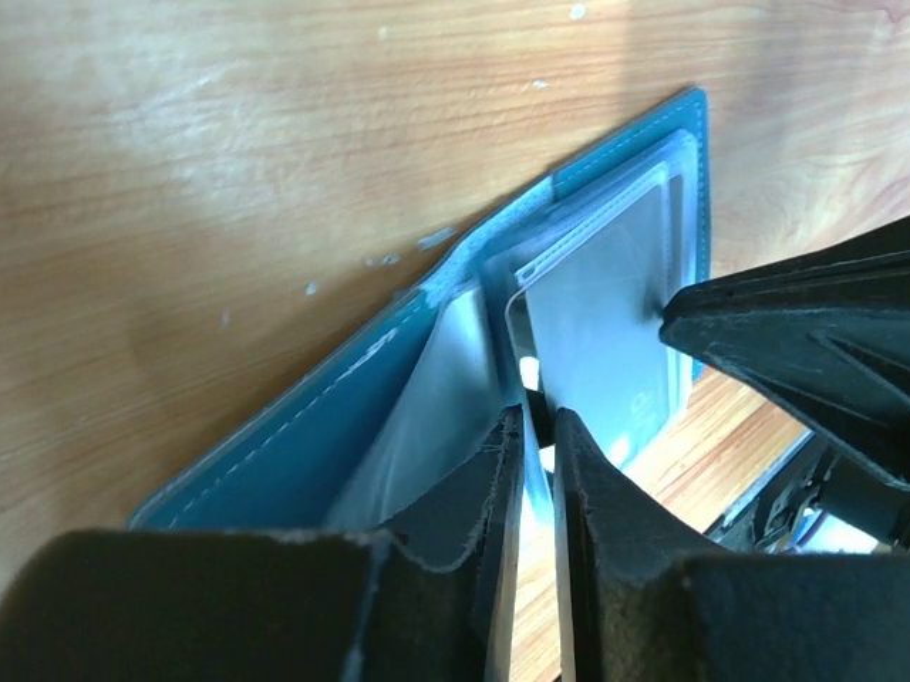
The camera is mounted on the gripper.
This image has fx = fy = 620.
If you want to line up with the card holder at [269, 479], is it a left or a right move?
left
